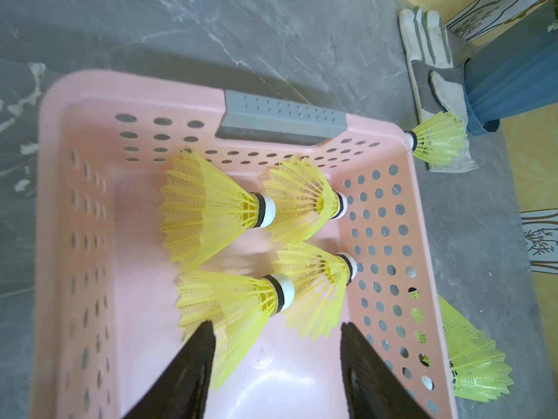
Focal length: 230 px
Prompt: Which way must the neon yellow-green plastic shuttlecock at 482,380 move to reach the mid-frame pink storage box at 117,123, left or right?
Response: left

Prompt: For reaching the neon yellow-green plastic shuttlecock at 482,380, does the mid-frame pink storage box at 117,123 go up or down in the picture?
Response: down

Prompt: With the camera as the reference point, is the mid-frame pink storage box at 117,123 closer or farther than the neon yellow-green plastic shuttlecock at 482,380?
Response: closer

